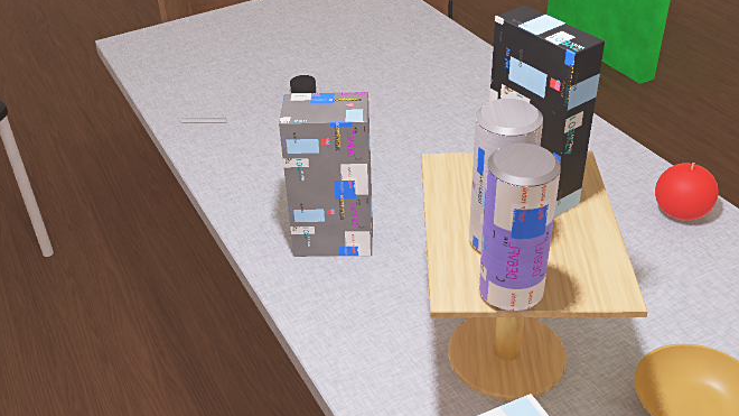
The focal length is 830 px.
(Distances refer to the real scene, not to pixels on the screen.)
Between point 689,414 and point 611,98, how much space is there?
206.5 cm

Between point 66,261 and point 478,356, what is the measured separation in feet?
5.248

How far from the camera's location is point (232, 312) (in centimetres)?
202.2

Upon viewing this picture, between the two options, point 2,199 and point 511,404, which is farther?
point 2,199

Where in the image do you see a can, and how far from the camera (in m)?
(517, 225), 0.626 m

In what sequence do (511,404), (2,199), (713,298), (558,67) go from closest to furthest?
1. (511,404)
2. (558,67)
3. (713,298)
4. (2,199)

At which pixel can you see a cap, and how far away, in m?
[302,84], 1.302 m

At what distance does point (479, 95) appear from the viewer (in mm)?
1308

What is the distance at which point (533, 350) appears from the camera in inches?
34.73

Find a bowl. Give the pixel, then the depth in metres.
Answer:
(701, 394), 0.838 metres

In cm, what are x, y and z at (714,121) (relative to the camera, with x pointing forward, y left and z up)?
(262.1, -106.1, 26.6)

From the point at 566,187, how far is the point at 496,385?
0.717 feet

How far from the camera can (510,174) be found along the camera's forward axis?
60.7 cm

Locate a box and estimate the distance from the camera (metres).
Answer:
(328,173), 0.942 metres

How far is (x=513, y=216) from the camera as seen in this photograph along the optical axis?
622 millimetres

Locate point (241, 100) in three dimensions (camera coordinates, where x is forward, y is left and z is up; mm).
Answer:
(1322, 205, 172)

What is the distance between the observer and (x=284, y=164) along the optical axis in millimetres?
935

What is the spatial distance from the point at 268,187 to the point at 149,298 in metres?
1.050

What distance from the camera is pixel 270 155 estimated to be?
1197mm

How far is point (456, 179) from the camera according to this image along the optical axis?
32.68 inches

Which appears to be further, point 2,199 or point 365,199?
point 2,199
